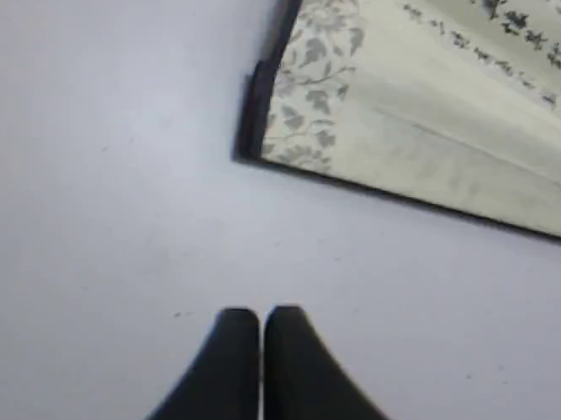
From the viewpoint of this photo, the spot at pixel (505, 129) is 10.9 in away.
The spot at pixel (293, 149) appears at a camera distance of 9.5 in.
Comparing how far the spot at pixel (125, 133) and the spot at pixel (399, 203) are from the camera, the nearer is the spot at pixel (125, 133).
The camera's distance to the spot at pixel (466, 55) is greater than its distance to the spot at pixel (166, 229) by 2.1 in.
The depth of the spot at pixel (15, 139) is 8.2 in.
